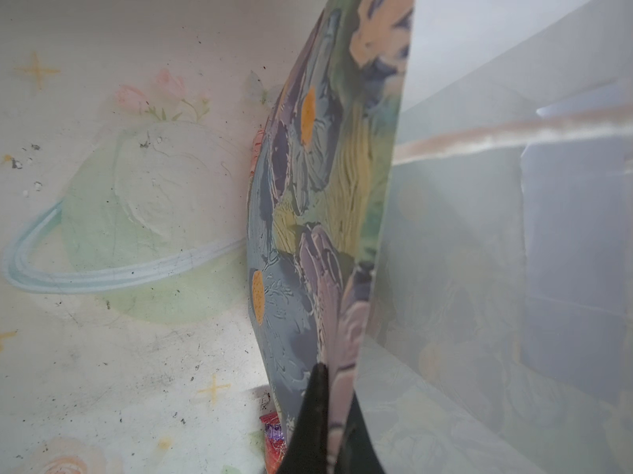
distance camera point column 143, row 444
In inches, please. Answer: roughly 11.1 in
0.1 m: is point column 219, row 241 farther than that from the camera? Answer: yes
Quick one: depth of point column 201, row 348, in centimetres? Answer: roughly 29.1 cm
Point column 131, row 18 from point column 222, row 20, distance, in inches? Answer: roughly 3.2 in
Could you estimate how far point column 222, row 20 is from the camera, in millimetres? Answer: roughly 278 mm
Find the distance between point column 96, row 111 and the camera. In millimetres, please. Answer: roughly 253 mm
